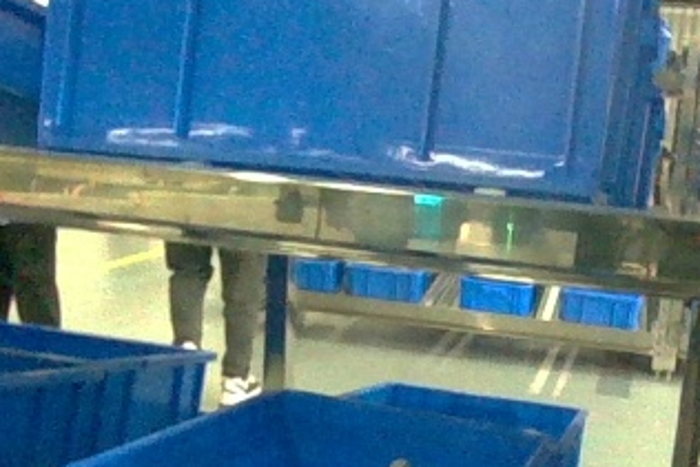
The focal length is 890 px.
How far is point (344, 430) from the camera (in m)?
0.99
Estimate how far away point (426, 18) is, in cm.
63.0
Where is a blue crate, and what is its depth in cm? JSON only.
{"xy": [501, 82], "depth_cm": 62.2}
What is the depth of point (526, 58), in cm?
61.7
